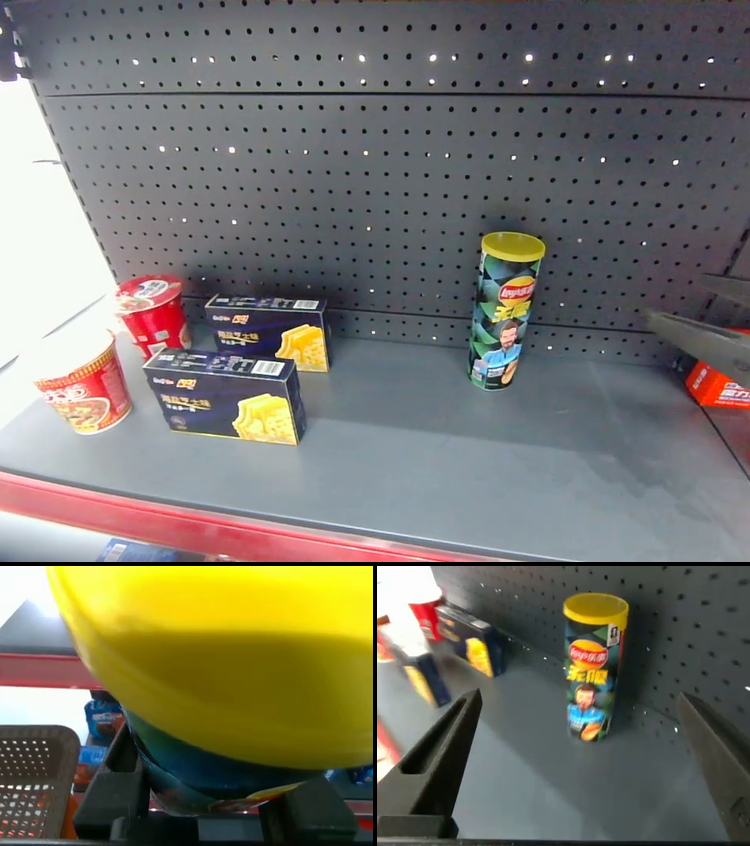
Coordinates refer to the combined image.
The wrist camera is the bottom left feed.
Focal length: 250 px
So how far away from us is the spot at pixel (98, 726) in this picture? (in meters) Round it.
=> 0.62 meters
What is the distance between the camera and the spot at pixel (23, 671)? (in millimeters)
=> 284 millimeters
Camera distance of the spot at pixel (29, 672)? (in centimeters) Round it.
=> 28 centimeters
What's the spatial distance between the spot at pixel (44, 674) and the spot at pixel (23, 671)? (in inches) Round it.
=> 1 inch
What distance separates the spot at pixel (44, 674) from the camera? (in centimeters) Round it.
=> 29 centimeters
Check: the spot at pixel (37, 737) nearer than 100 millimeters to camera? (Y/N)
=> N
